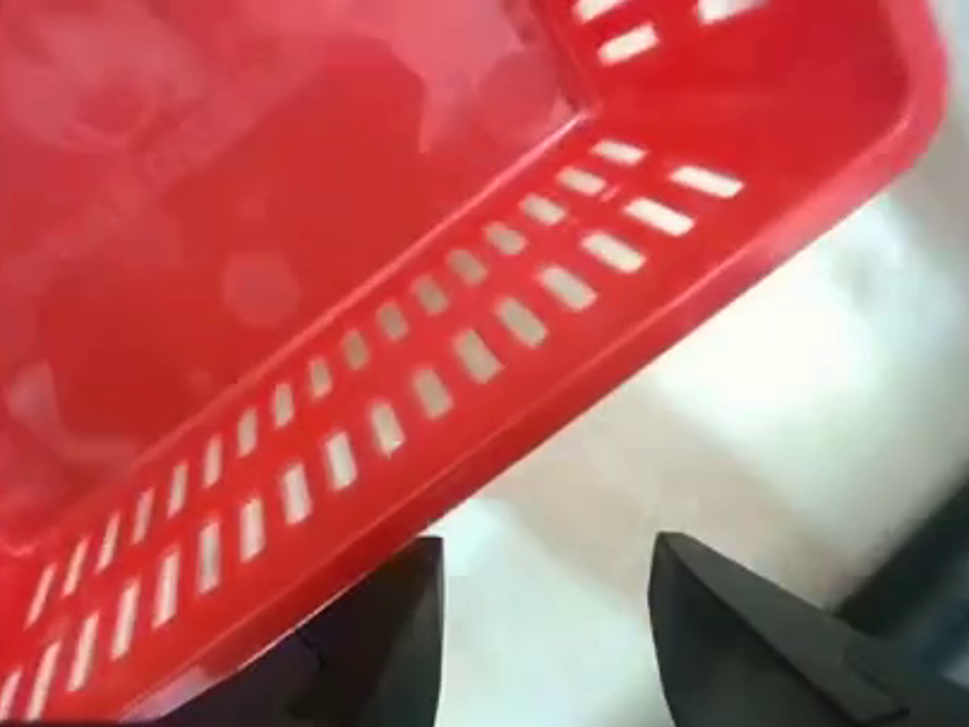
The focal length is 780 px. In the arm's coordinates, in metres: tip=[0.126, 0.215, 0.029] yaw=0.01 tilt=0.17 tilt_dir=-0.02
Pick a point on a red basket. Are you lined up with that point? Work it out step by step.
Red basket: at (183, 274)
Spot straight below the gripper: (496, 451)
Gap right in the image: about -0.053 m
Gap up in the image: about 0.036 m
Image right, in the arm's axes = (cos(yaw), sin(yaw)) = (cos(0.01), sin(0.01)) = (1.000, 0.010)
Image up, in the arm's axes = (-sin(yaw), cos(yaw)) = (-0.010, 1.000)
Move = gap right * image right + gap up * image up = -0.053 * (1.000, 0.010) + 0.036 * (-0.010, 1.000) = (-0.053, 0.035) m
Goal = tip + move = (0.126, 0.215) + (-0.053, 0.035) = (0.073, 0.250) m
Length of the move = sqrt((-0.053)^2 + 0.035^2) = 0.064 m
Lined up (within 0.02 m)? 0.064 >= 0.02, so no
